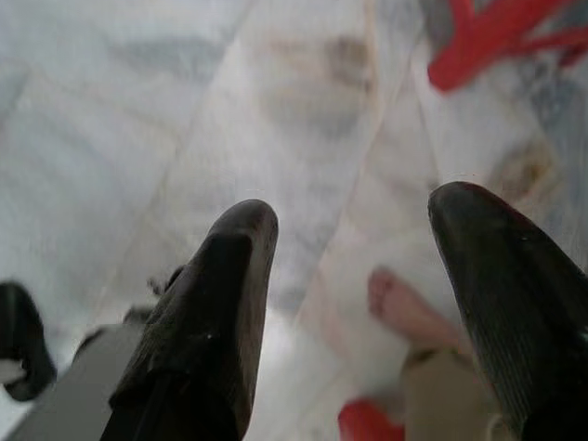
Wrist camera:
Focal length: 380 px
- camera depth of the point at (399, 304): 70 cm
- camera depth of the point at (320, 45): 70 cm
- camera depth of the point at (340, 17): 71 cm
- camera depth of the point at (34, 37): 61 cm
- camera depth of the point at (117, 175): 63 cm
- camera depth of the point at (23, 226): 60 cm
